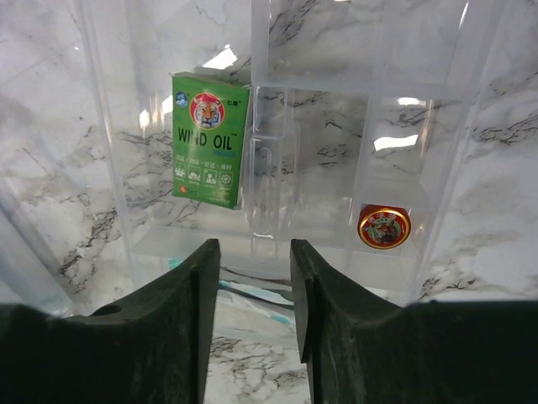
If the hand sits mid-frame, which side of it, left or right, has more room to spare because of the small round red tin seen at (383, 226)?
left
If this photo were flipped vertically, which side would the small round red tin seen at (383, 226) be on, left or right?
right
